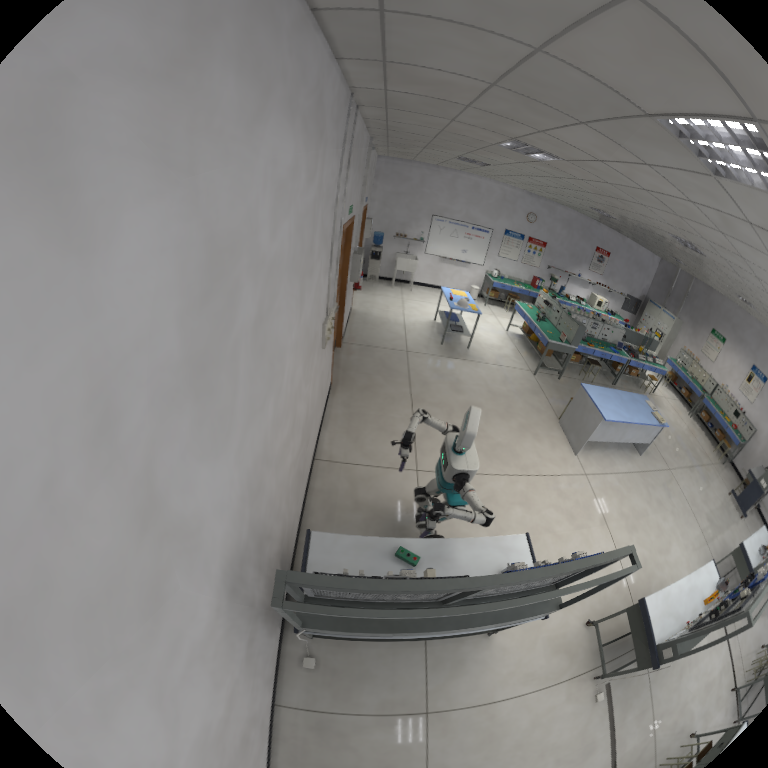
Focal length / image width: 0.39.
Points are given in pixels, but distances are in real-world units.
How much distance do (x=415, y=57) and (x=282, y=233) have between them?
118.1cm

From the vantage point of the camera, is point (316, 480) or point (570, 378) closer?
point (316, 480)

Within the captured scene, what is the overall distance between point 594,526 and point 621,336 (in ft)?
15.636

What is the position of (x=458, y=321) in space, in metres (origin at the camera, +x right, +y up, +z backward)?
(1.495, 1.255, -5.839)

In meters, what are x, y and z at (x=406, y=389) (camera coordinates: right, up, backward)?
(0.322, -0.079, -4.303)

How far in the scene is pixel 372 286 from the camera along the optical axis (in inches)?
294.17

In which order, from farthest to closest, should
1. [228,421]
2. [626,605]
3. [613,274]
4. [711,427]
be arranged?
[613,274], [711,427], [626,605], [228,421]

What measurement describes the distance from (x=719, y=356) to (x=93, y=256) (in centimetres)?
1069.0

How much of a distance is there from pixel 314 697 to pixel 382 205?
8744mm

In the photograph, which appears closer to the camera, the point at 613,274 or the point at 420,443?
the point at 420,443

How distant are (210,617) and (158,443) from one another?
2.143 ft

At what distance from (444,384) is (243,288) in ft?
12.963

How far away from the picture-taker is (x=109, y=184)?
23.3cm

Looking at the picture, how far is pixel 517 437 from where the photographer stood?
382.3cm

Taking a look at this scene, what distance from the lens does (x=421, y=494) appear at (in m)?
2.446

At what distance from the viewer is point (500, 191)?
248.99 inches

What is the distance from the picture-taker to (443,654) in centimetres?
168.0

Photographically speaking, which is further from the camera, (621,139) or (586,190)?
(586,190)

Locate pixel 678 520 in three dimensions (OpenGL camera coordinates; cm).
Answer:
(456.1, -211.4, -270.6)

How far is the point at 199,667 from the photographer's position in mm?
495

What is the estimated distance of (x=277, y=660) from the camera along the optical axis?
1422 mm

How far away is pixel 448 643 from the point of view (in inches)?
69.31

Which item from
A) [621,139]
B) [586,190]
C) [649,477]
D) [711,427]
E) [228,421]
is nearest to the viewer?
[228,421]
